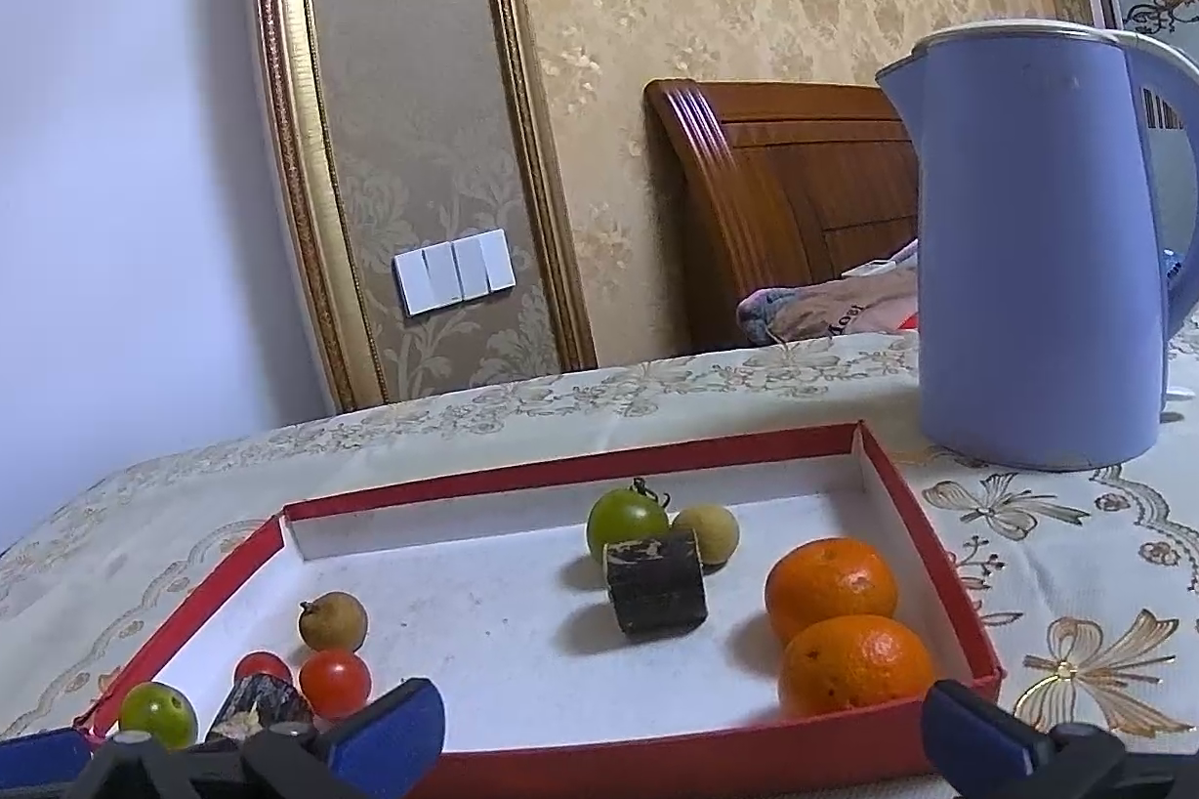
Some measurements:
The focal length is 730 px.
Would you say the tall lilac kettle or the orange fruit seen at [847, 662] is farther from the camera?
tall lilac kettle
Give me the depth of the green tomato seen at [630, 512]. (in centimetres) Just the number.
30.1
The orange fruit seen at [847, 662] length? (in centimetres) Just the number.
4.2
